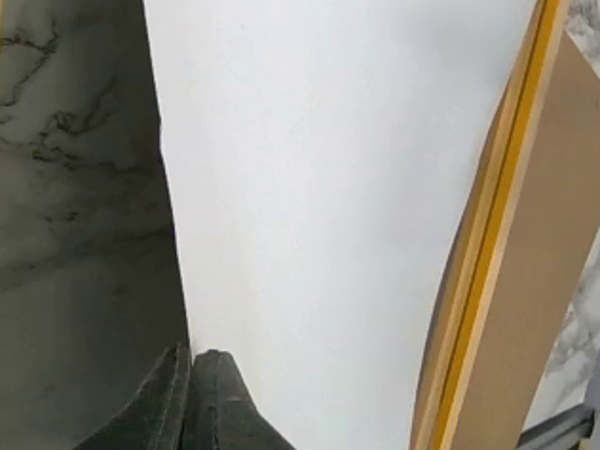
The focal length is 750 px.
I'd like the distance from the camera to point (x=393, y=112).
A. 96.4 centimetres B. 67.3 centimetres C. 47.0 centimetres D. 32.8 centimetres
D. 32.8 centimetres
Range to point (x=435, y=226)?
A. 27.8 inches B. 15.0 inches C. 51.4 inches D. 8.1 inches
B. 15.0 inches
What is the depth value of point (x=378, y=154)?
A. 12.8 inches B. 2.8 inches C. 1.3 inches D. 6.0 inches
A. 12.8 inches
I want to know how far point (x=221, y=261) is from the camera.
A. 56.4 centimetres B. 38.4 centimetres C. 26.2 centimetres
C. 26.2 centimetres
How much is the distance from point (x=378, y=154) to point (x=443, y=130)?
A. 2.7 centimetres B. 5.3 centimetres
B. 5.3 centimetres
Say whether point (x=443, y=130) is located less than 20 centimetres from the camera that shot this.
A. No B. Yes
A. No
